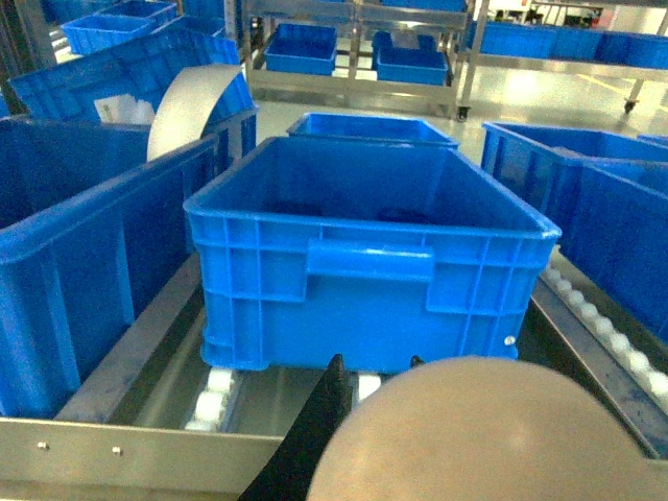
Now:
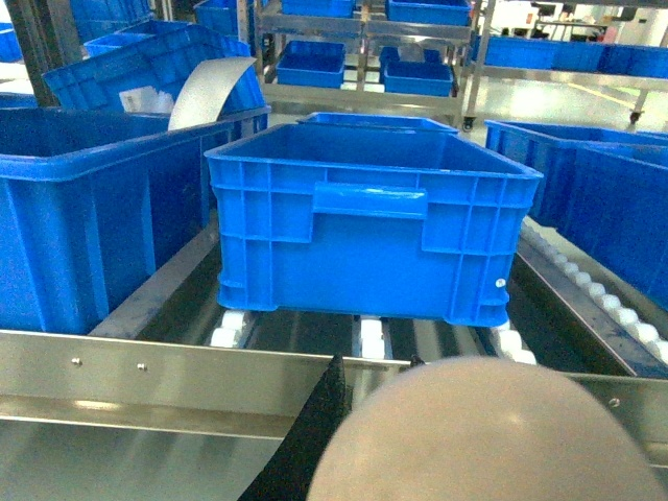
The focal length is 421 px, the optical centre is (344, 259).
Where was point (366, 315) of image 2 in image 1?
[365, 372]
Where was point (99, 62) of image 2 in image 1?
[71, 67]
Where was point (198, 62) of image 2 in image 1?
[180, 68]
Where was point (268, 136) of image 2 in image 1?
[256, 159]
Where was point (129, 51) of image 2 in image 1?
[104, 57]
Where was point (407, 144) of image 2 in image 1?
[405, 158]
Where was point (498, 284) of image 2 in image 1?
[507, 342]
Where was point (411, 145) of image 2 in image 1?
[409, 160]
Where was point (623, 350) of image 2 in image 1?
[641, 420]
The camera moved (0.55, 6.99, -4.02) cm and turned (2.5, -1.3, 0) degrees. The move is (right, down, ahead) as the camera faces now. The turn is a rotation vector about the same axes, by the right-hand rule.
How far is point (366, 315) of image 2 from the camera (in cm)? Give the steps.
In image 1: (365, 372)
Lens distortion: small
Without the rotation = (365, 372) rotated by (-2.5, 1.3, 0) degrees = (375, 392)
Parallax in y = 392 - 315 = 77 px
Pixels from centre = 392 - 259 = 133 px
Depth = (focal length * move down - pixels from centre * move ahead) / parallax = (421 * 6.99 - 133 * (-4.02)) / 77 = (2942.79 - (-534.66)) / 77 = 3477.45 / 77 = 45.2 cm
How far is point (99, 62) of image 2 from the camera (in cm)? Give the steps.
In image 1: (71, 67)
Lens distortion: small
Without the rotation = (71, 67) rotated by (-2.5, 1.3, 0) degrees = (89, 91)
Parallax in y = 91 - 62 = 29 px
Pixels from centre = 91 - 259 = -168 px
Depth = (focal length * move down - pixels from centre * move ahead) / parallax = (421 * 6.99 - (-168) * (-4.02)) / 29 = (2942.79 - 675.36) / 29 = 2267.43 / 29 = 78.2 cm
